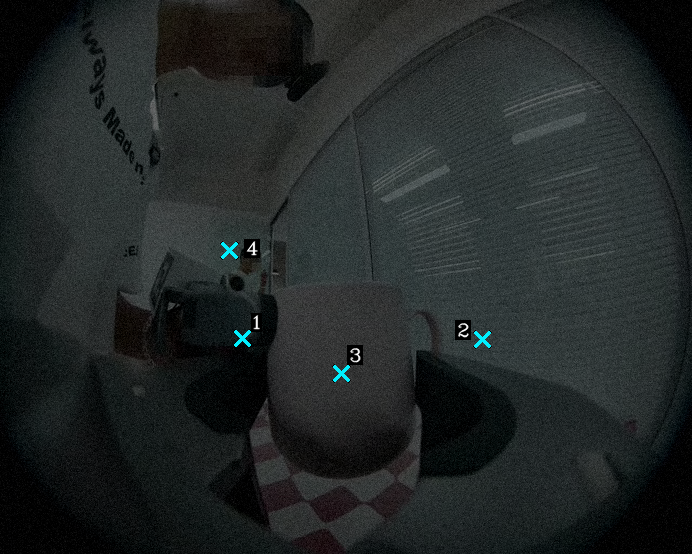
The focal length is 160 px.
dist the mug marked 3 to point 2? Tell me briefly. Best guess: 52.7 cm.
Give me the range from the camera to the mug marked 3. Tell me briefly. 5.3 cm.
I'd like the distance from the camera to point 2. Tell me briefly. Looks like 36.7 cm.
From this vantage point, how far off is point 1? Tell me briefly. Roughly 6.0 cm from the viewpoint.
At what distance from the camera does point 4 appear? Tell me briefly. That's 214.4 cm.
